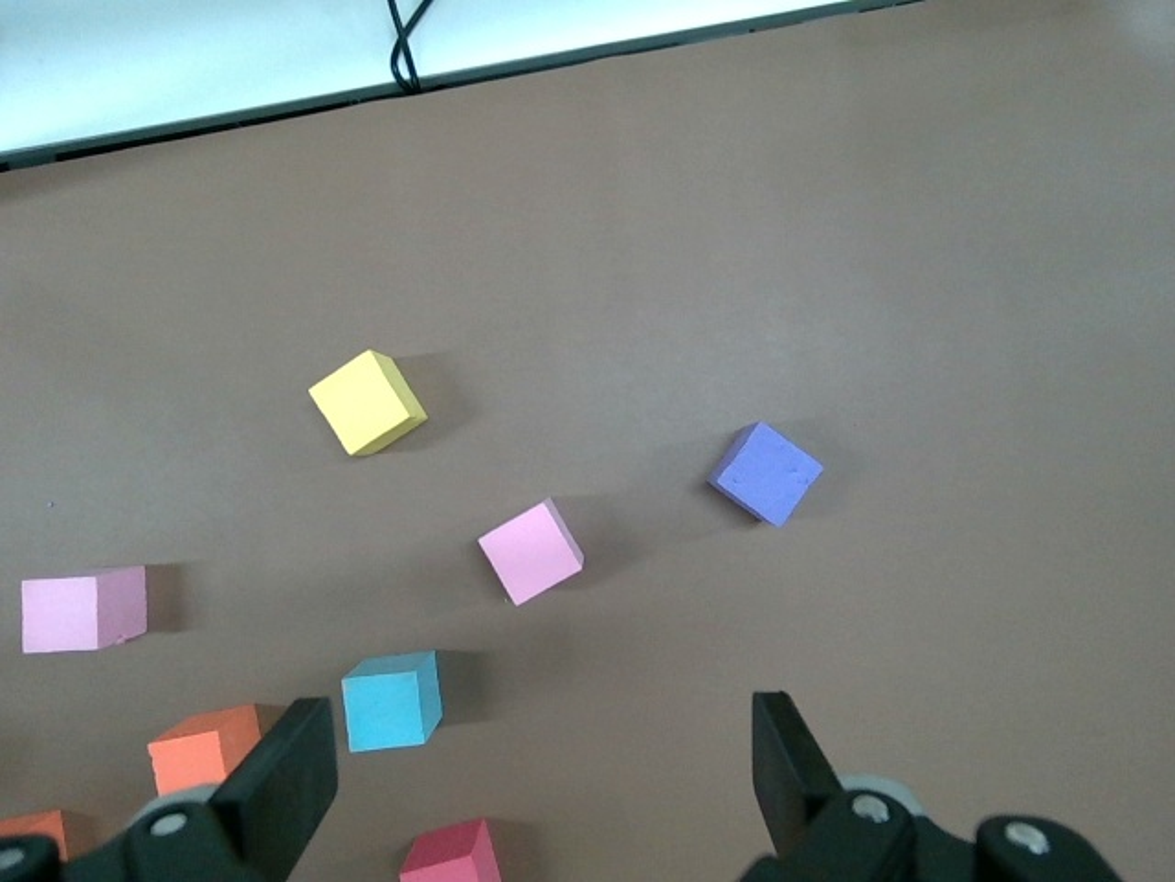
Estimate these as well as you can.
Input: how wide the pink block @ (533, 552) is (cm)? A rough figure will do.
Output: approximately 6 cm
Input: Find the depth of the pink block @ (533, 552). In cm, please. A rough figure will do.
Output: approximately 55 cm
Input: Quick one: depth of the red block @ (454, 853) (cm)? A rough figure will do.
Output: approximately 56 cm
